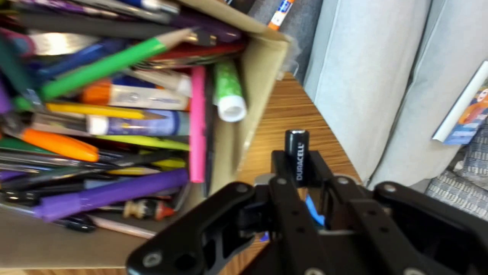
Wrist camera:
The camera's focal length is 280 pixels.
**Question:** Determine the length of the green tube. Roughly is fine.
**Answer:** 5 centimetres

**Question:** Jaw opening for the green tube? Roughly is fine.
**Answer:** 2 centimetres

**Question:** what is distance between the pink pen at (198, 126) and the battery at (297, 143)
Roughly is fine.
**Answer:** 8 centimetres

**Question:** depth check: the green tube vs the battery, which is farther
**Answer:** The green tube

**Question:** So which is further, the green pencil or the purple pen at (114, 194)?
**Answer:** The purple pen

